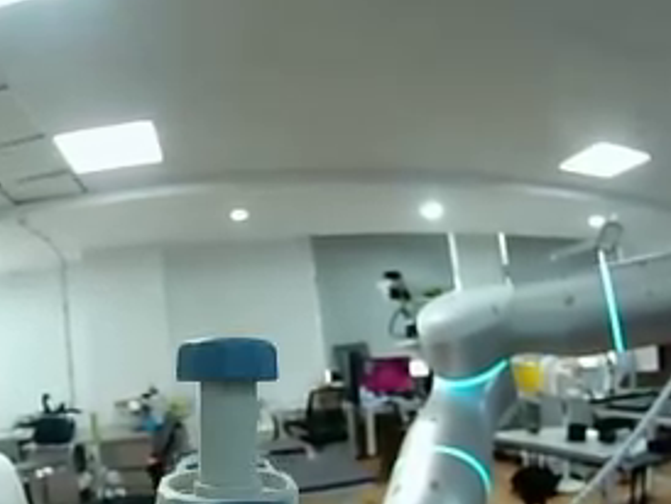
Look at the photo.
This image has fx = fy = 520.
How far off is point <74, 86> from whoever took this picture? 7.5 ft
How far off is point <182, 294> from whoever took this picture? 16.3 ft
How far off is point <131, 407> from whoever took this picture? 12.6 ft
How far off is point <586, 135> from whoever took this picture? 11.4 ft
